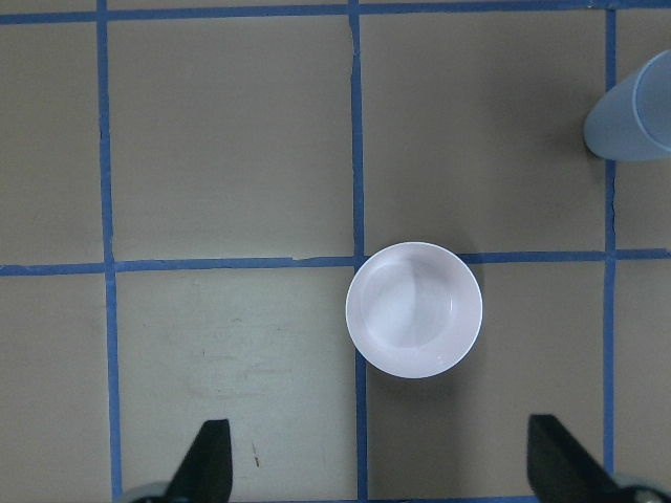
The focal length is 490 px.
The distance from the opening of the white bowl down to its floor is 4 cm.
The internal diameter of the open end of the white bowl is 11 cm.
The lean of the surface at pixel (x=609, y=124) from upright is 6°.
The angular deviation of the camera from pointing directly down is 2°.
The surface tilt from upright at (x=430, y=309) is 87°.
